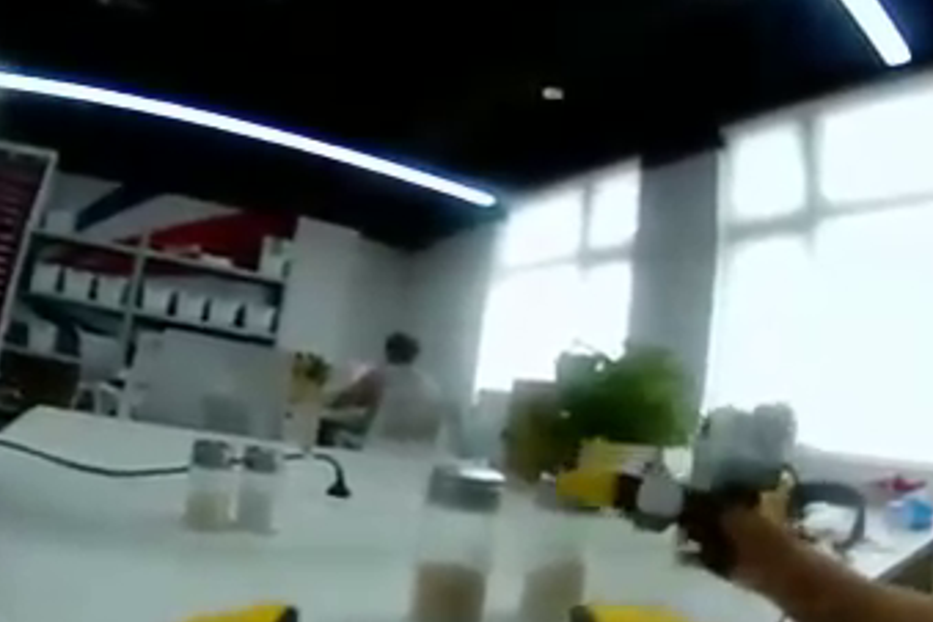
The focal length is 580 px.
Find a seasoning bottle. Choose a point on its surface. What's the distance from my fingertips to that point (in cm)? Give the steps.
Where the fingertips would meet: pixel (427, 577), depth ≈ 12.4 cm
Seasoning bottle: pixel (458, 540), depth ≈ 39.0 cm
Ahead = object depth − fingertip depth = 39.0 − 12.4 = 26.6 cm
Right of the fingertips ≈ 1.6 cm
Down from the fingertips ≈ 8.0 cm
Straight-line distance = √(ahead² + right² + down²) = √(26.6² + 1.6² + 8.0²) = 27.8 cm
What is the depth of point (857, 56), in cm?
207.9
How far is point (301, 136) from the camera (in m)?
3.788
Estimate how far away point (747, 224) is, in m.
2.762
